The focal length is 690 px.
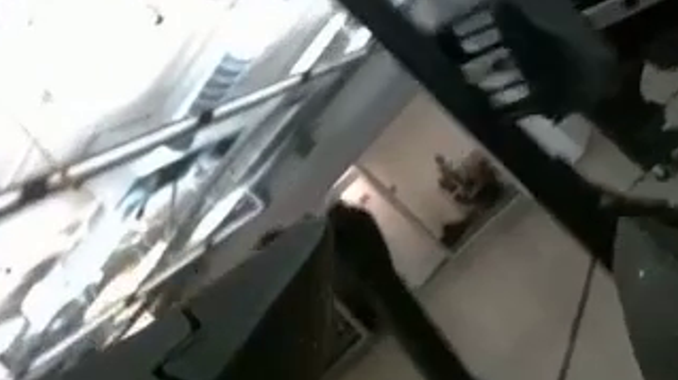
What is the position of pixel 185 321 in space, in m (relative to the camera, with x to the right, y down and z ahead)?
(-0.015, 0.013, 0.073)

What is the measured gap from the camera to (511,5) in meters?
0.27

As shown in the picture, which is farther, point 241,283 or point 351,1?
point 351,1

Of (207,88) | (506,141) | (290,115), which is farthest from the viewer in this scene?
(290,115)

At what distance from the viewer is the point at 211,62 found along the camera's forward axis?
4562 mm

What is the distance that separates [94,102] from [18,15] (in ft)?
3.15

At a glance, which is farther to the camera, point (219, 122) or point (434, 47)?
point (219, 122)

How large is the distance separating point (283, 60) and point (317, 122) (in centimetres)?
53.6

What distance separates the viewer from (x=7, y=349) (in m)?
5.04

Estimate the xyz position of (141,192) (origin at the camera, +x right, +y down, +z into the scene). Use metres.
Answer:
(-1.398, 0.003, 5.083)

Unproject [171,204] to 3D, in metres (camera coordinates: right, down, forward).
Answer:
(-1.188, 0.095, 5.089)

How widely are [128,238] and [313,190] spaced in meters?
1.36

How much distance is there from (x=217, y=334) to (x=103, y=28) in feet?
12.96

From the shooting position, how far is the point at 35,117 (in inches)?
150.68

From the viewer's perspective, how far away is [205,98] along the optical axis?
486.8cm

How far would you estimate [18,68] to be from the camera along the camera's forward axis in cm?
345.2

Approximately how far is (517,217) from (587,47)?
5124 mm

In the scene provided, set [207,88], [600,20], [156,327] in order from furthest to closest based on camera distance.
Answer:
[207,88], [600,20], [156,327]

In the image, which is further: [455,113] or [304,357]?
[455,113]

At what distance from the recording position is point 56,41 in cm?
351.1

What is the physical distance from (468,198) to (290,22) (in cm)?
180.0

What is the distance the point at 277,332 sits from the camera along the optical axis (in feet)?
0.25

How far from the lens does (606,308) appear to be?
347.2 cm
